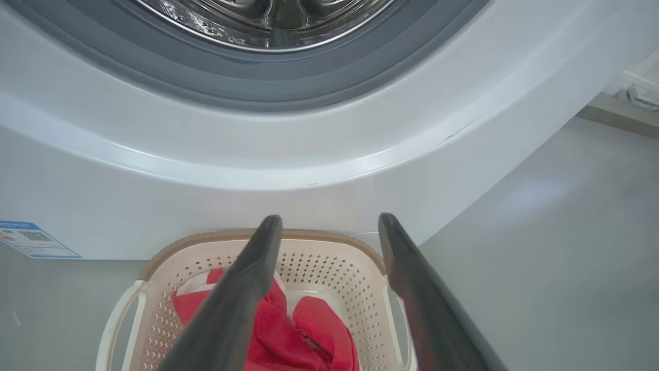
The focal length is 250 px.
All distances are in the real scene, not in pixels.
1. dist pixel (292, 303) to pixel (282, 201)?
18.9 cm
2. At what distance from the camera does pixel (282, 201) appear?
28.6 cm
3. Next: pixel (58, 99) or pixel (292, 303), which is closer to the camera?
pixel (58, 99)
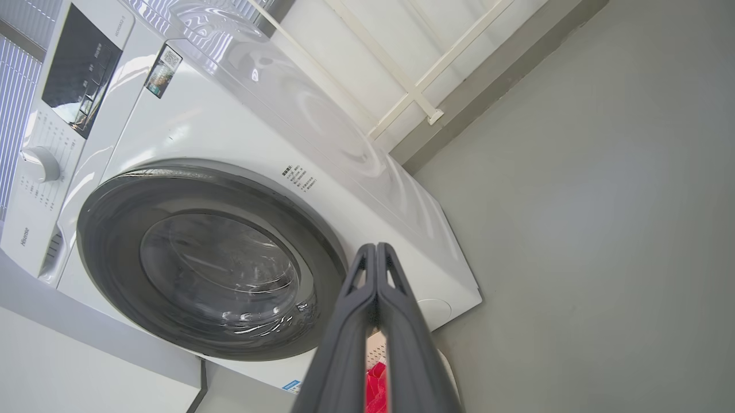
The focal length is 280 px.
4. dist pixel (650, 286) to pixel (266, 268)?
67.0 cm
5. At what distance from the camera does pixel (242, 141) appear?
40.7 cm
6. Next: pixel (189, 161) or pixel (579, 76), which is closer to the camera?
pixel (189, 161)
